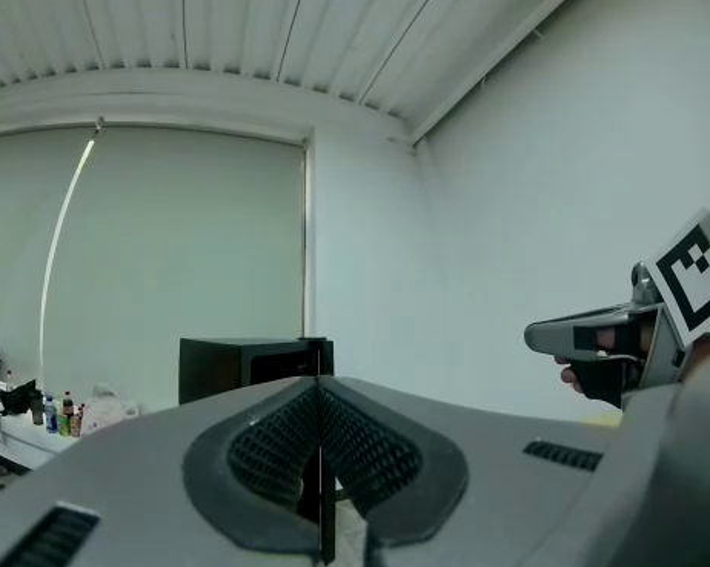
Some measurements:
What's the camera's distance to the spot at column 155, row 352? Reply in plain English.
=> From where the picture was taken, the spot at column 155, row 352 is about 1.14 meters away.
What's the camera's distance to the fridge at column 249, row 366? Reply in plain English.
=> From where the picture was taken, the fridge at column 249, row 366 is about 0.65 meters away.
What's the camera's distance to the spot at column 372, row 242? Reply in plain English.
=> From where the picture was taken, the spot at column 372, row 242 is about 1.81 meters away.
